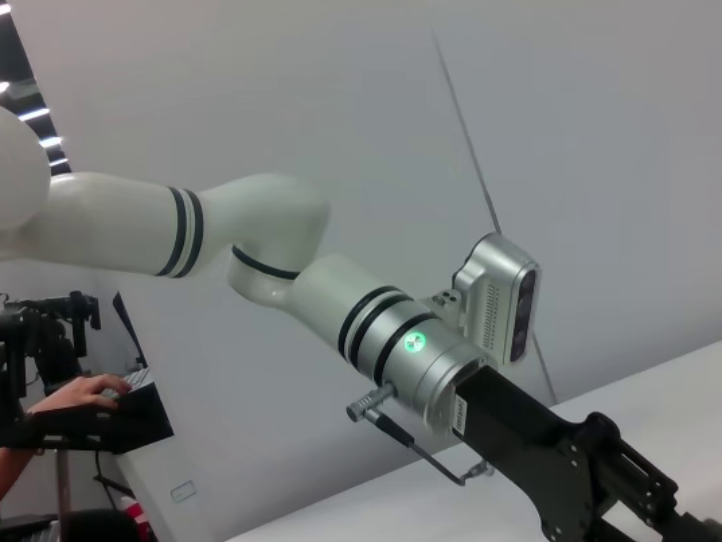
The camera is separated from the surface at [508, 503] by 24.9in.
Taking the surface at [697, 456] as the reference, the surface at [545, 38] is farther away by 11.3in.
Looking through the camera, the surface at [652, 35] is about 35.2in away.
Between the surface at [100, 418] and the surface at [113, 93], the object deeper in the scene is the surface at [100, 418].
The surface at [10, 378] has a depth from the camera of 62.0in.
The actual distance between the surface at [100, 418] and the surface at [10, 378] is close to 9.3in.
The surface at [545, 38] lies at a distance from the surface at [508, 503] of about 19.9in.
